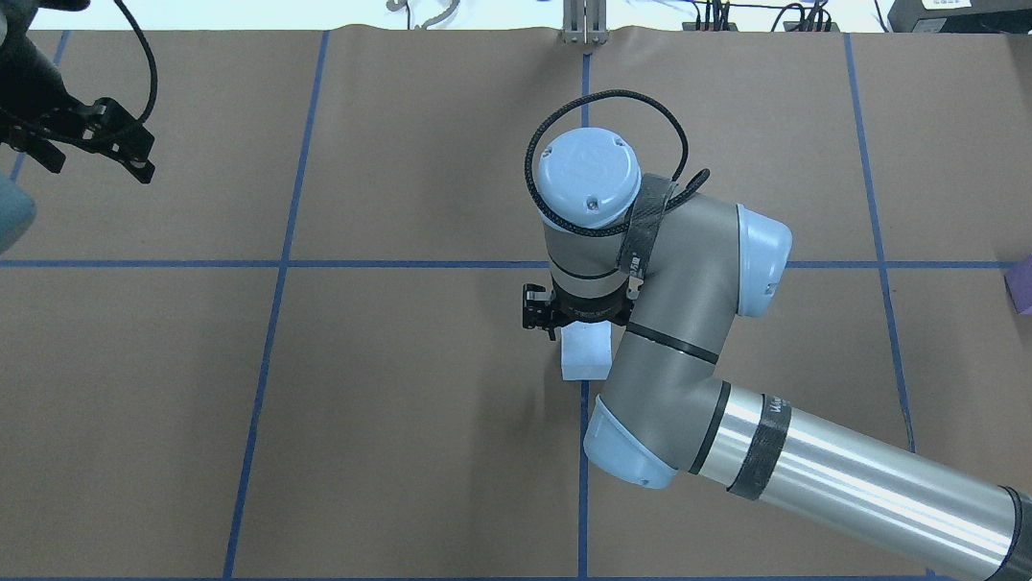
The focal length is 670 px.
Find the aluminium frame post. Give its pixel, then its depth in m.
(584, 21), 0.992 m
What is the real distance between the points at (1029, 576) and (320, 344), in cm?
77.9
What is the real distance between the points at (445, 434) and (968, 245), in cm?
74.1
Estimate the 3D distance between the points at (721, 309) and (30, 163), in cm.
101.6
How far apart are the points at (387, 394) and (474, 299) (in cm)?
16.4
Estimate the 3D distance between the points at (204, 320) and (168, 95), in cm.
38.3
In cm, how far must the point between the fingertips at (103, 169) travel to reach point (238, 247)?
23.6
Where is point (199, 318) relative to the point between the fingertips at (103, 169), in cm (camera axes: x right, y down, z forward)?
-1.9, 14.0, 19.3
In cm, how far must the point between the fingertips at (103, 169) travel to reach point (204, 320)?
24.1
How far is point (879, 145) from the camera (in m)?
0.98
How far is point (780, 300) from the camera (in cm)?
88.5
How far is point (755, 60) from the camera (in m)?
1.03
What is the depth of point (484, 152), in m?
0.96
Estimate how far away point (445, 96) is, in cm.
99.3
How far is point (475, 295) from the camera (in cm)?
88.4
